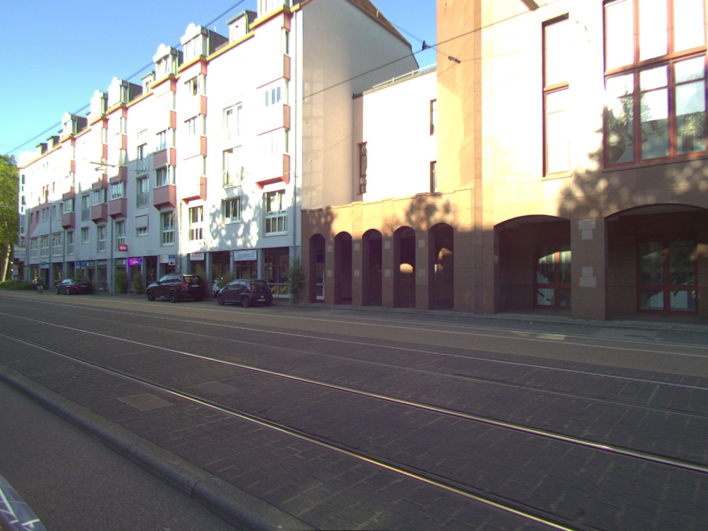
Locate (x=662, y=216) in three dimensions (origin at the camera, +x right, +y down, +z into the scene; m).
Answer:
(11.01, -1.69, 16.02)

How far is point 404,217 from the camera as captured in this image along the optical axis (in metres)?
19.4

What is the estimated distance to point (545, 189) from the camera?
15.7 metres

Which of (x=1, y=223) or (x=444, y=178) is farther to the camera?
(x=1, y=223)

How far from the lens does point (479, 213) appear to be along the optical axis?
17.1m

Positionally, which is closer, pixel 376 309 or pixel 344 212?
pixel 376 309

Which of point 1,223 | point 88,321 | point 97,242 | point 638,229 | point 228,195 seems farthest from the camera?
point 1,223

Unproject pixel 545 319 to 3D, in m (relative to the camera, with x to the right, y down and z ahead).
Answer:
(6.40, 1.75, 14.89)

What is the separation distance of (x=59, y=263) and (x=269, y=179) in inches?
1566

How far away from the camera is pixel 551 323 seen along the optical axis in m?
13.8

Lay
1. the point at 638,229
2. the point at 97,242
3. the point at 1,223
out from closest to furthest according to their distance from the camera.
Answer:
the point at 638,229, the point at 97,242, the point at 1,223

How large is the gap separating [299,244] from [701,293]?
17152 millimetres

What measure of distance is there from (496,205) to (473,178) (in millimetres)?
1393

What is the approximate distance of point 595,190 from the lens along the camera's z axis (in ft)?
48.1

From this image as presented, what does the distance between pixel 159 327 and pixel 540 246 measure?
15385 millimetres

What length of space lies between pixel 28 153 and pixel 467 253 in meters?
64.9

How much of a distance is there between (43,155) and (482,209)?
56708 mm

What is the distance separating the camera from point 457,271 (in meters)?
21.0

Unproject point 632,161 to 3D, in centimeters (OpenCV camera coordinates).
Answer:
(873, -315, 1401)

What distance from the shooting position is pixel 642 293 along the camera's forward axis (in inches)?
656

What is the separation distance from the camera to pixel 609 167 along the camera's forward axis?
1437cm

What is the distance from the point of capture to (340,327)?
11746 millimetres

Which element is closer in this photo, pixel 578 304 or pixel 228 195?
pixel 578 304
